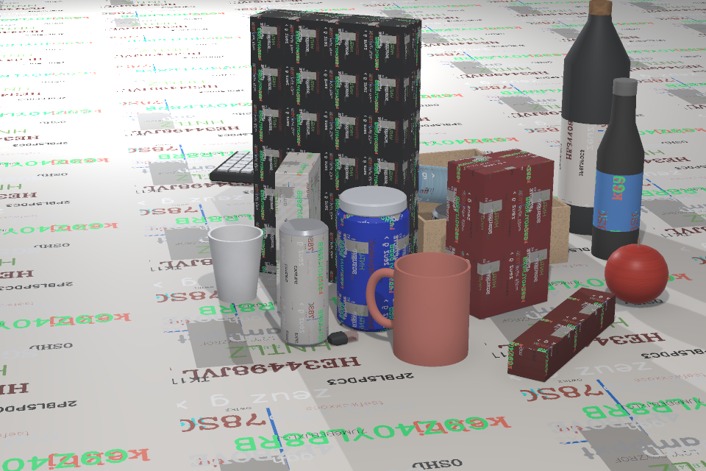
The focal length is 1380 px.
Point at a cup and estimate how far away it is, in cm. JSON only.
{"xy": [236, 261], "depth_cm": 162.0}
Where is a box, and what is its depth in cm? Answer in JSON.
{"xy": [561, 334], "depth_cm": 146.5}
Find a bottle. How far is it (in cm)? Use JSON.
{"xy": [618, 175], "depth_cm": 175.1}
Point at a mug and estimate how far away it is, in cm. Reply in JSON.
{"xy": [426, 307], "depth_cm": 145.0}
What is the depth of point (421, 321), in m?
1.456
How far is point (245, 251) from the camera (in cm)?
161.8
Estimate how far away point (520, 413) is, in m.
1.363
